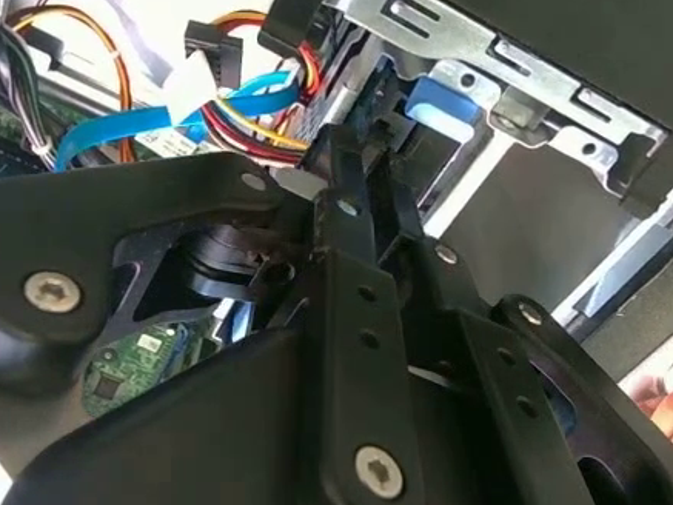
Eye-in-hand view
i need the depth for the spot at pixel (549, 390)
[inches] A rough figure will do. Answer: Somewhere near 4 in.
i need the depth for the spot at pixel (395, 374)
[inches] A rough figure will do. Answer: Somewhere near 3 in.
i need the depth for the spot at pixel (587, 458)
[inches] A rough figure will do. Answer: Somewhere near 4 in.
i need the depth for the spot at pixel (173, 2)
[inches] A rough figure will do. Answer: Somewhere near 11 in.
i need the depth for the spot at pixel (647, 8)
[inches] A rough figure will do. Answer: Somewhere near 5 in.
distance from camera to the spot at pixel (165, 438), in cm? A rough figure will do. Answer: It's roughly 6 cm from the lens.
